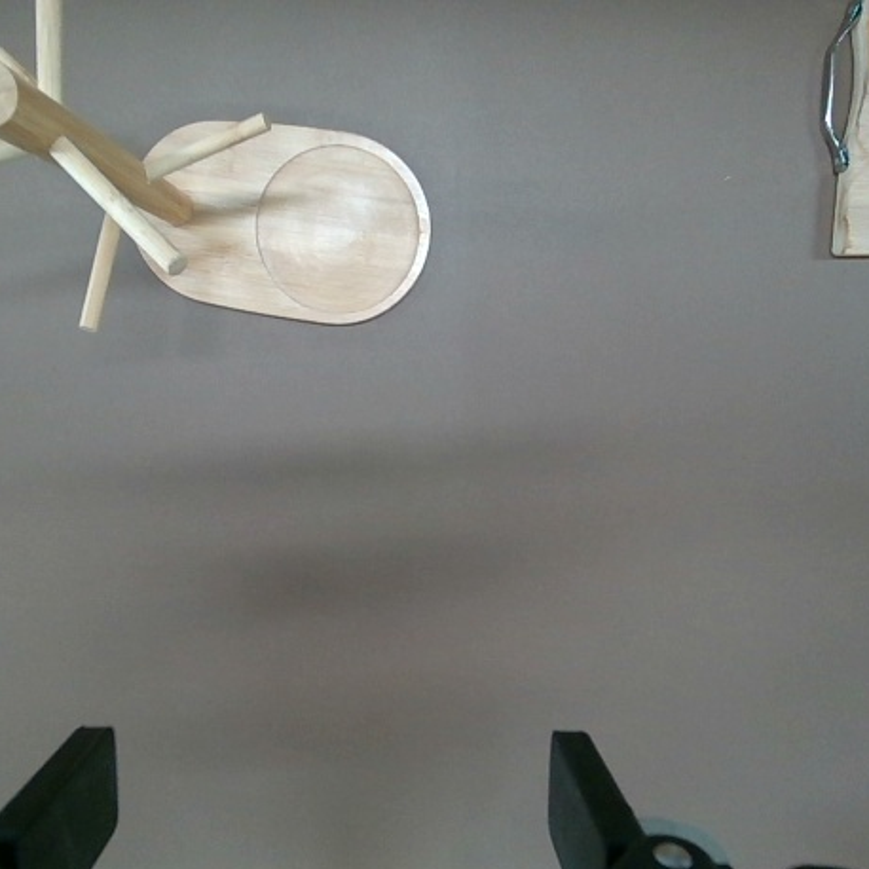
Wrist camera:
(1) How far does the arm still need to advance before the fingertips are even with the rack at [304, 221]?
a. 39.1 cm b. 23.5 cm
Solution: a.
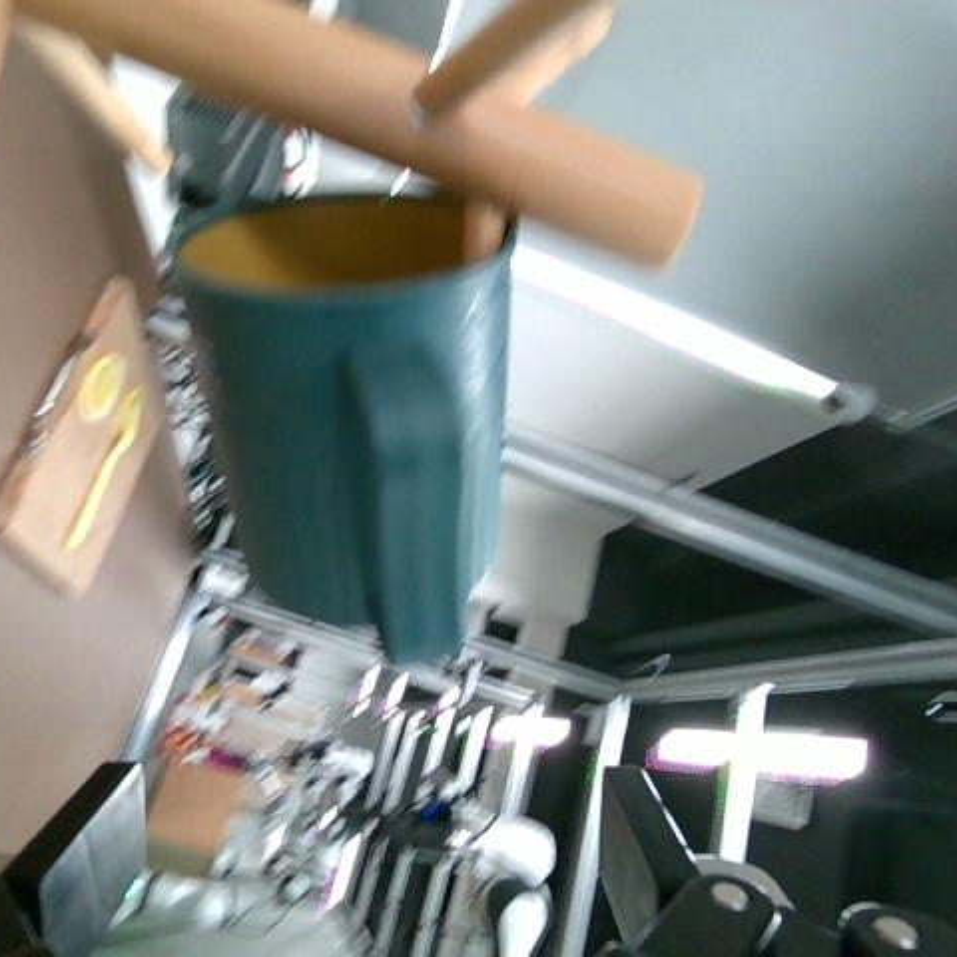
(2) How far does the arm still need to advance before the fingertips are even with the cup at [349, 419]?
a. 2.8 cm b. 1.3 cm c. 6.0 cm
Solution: b.
